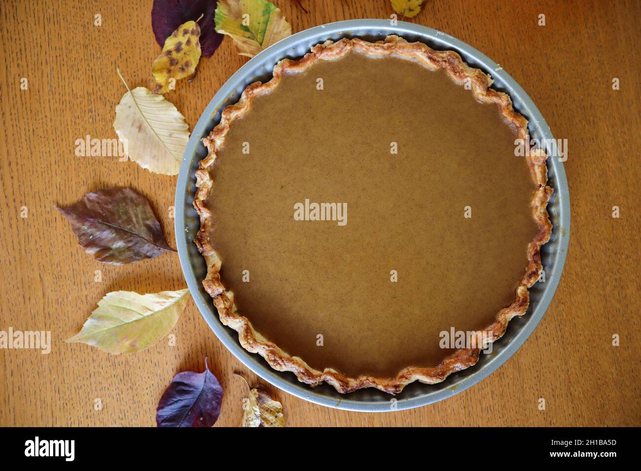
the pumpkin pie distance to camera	43.4 cm.
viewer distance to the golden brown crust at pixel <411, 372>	42.5 cm.
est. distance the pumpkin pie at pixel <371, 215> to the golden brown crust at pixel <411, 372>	10.4 cm.
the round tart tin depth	43.6 cm.
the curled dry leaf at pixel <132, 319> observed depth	47.0 cm.
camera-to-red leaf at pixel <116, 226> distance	47.4 cm.
